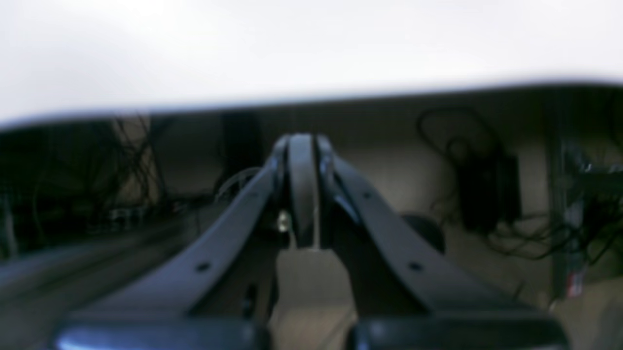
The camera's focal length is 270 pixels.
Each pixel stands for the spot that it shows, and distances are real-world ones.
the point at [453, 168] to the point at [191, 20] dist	91 cm
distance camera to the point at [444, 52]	15 cm
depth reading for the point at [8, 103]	14 cm
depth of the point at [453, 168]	87 cm
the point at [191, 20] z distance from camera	14 cm
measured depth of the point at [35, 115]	14 cm
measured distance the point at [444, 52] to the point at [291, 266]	83 cm
